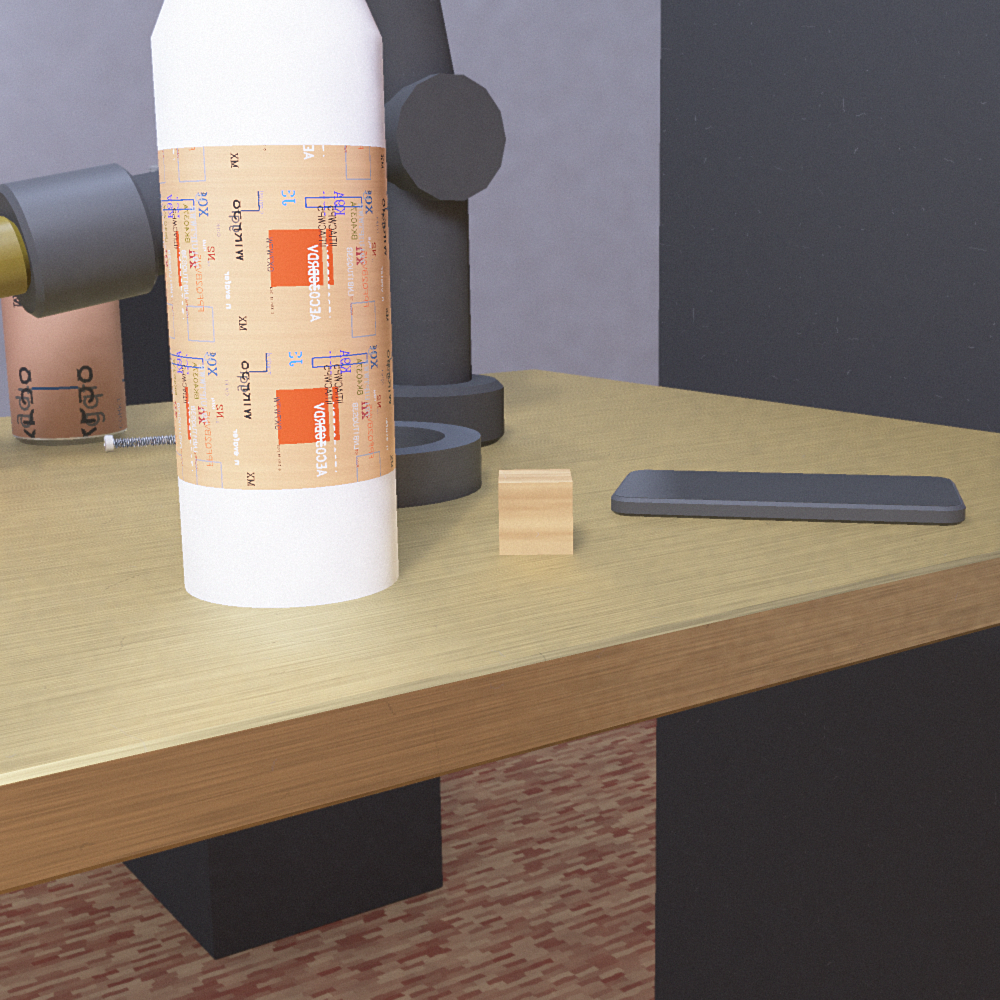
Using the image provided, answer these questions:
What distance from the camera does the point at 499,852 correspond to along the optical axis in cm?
238.3

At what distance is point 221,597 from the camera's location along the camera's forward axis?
480 mm

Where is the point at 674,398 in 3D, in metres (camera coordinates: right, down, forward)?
(0.121, -0.070, 0.987)

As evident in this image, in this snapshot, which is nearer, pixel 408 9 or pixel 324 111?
pixel 324 111

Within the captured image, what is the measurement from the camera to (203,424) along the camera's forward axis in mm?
470

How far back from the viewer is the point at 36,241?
2.168ft

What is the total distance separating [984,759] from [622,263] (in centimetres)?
323.0

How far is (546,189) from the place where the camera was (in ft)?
13.15

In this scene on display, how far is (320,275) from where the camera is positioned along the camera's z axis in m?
0.46

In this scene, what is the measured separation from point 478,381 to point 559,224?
3322 mm

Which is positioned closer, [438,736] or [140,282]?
[438,736]

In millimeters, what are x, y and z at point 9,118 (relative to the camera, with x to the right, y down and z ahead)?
(-1187, -923, 3443)

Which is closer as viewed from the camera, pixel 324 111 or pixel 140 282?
pixel 324 111

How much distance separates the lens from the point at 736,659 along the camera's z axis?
18.30 inches

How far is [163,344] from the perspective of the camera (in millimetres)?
1912

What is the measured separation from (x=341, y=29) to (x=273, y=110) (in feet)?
0.11

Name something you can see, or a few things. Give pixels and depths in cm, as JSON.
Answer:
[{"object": "block", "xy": [535, 512], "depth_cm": 53.9}, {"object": "phone", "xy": [790, 497], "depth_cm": 60.1}]

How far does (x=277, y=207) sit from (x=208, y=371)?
0.191 feet
